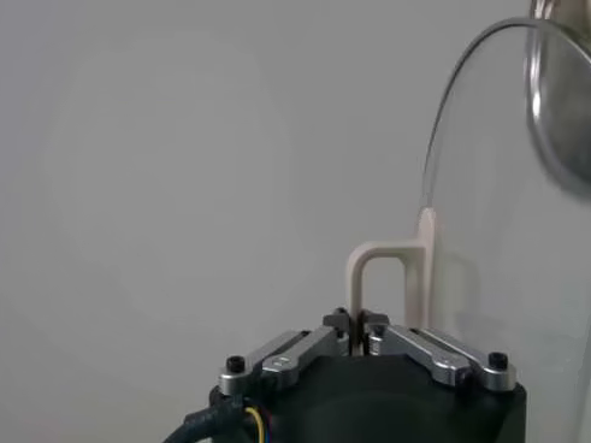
Q1. What's the length of the vector from pixel 30,270 to pixel 253,178 (inches)?
A1. 14.8 in or so.

Q2. Can you tell if pixel 311,123 is closer to the camera than pixel 118,309?
A2. Yes

Q3. Pixel 30,270 nearer to the lens than pixel 297,124?
A3. No

Q4. I want to know how far pixel 253,178 is from the camera. (Unit: inches)
A4. Around 21.9 in.

Q5. Tell me the distance from the viewpoint to pixel 344,188. (Unit: inches)
A5. It's 21.3 in away.

Q6. Taking depth into account, what's the distance between pixel 1,119 and pixel 344,188 (inches)?
A6. My estimate is 19.9 in.

Q7. Quick one: depth of pixel 1,119 (inches)?
A7. Approximately 24.1 in.

Q8. I'm wondering how far pixel 118,309 is from pixel 297,124. (Unit: inches)
A8. Just about 15.1 in.

